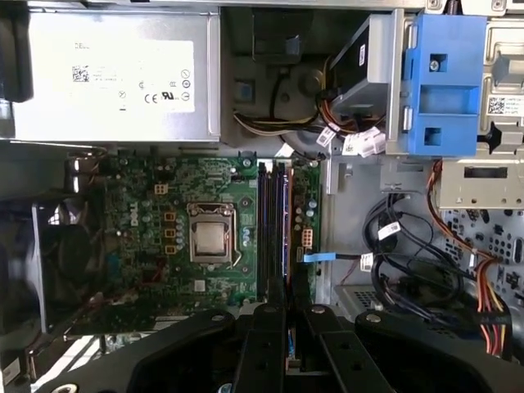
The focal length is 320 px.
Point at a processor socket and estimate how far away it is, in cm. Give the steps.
Pixel: (211, 220)
Edge pixels: (211, 203), (211, 263)
Span in the image = 263 - 203 = 60 px
Physical span ~ 6.6 cm
Depth = focal length * physical span / span in the image = 320 * 6.6 / 60 = 35.2 cm
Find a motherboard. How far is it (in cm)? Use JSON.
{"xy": [195, 224], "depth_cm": 35.1}
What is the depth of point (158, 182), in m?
0.348
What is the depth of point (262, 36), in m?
0.199
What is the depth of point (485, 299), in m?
0.242
